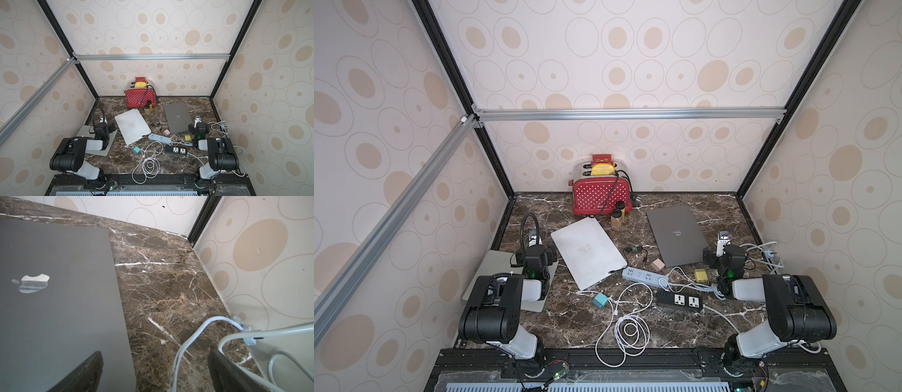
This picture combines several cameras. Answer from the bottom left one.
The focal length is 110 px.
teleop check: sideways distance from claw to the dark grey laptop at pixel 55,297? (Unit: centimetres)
13.5 cm to the left

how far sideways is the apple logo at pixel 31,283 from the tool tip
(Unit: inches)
6.7 in to the left

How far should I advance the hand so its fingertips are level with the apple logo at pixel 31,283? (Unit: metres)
0.073 m

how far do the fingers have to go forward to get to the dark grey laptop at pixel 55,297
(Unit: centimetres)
6.5 cm

